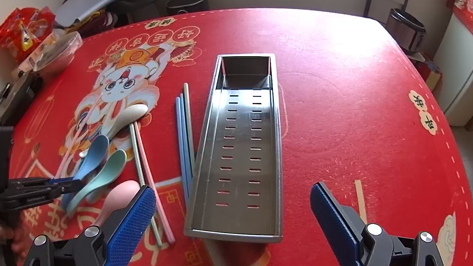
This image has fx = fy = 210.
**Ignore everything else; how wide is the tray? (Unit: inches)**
Looks like 3.7 inches.

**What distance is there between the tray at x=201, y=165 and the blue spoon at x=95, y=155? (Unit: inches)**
It's about 7.2 inches.

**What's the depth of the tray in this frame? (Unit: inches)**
Roughly 9.0 inches from the viewpoint.

